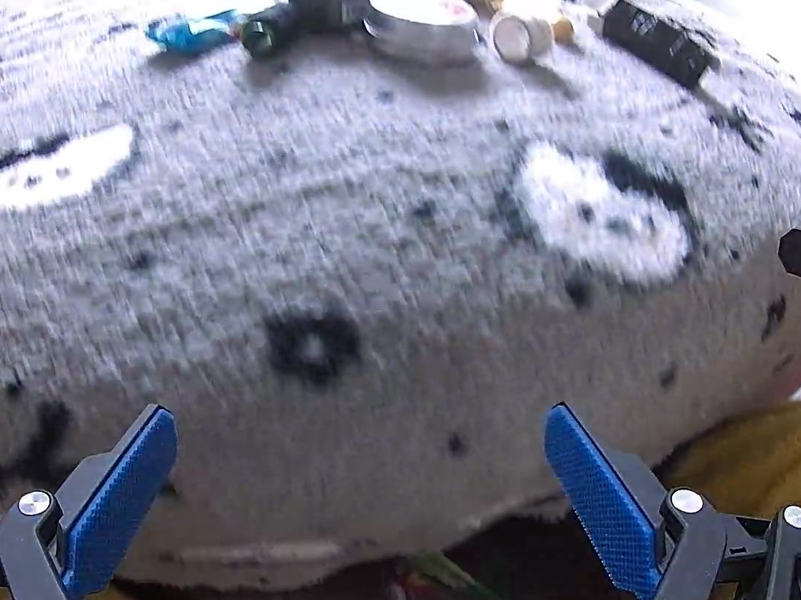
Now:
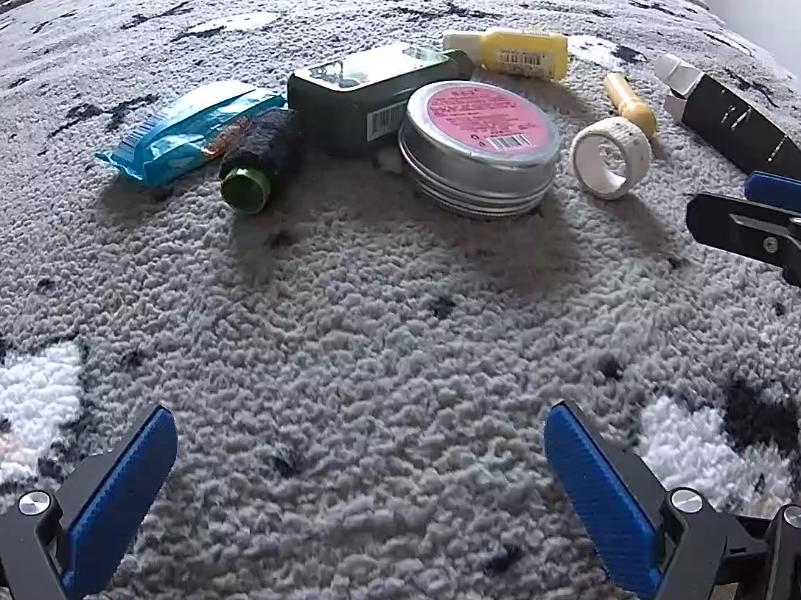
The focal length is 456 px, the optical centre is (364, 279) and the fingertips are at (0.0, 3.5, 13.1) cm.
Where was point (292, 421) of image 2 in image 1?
[281, 144]
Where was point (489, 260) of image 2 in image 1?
[423, 81]
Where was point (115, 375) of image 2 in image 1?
[159, 135]
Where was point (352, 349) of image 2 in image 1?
[324, 114]
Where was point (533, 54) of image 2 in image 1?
out of view
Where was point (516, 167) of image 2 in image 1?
[444, 27]
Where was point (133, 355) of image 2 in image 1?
[173, 125]
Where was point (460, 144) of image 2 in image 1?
[405, 14]
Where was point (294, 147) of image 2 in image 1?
[293, 24]
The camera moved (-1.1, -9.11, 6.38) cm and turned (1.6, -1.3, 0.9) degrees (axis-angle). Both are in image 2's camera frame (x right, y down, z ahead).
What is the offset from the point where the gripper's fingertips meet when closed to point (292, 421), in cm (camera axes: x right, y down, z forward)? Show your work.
Same point in image 1: (281, 144)
Lens distortion: small
With the camera's turn undone = (281, 144) rotated by (-1.6, 1.3, -0.9) degrees = (290, 159)
Shift in y = 159 - 421 = -262 px
Pixels from centre = 159 - 279 = -120 px
Depth = (focal length × move down - pixels from centre × move ahead) / shift = (456 × (-9.11) - (-120) × 6.38) / (-262) = (-4154.16 - (-765.6)) / (-262) = -3388.56 / (-262) = 12.9 cm
Right of the camera ≈ -2.1 cm
Down from the camera ≈ 4.2 cm
From the fingertips = (right, down, depth) - fingertips = (-2.1, 4.2, 12.9) - (0.0, 3.5, 13.1) = (-2.1, 0.7, -0.2) cm
Is that point where the fingertips would close? maybe
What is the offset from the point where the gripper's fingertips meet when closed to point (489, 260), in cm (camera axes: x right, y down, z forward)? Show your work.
Same point in image 1: (423, 81)
Lens distortion: too large to triangulate
Depth ≈ 15.8 cm
Right of the camera ≈ 4.5 cm
Down from the camera ≈ -0.7 cm
From the fingertips = (right, down, depth) - fingertips = (4.5, -0.7, 15.8) - (0.0, 3.5, 13.1) = (4.5, -4.2, 2.7) cm
Is that point where the fingertips would close? no
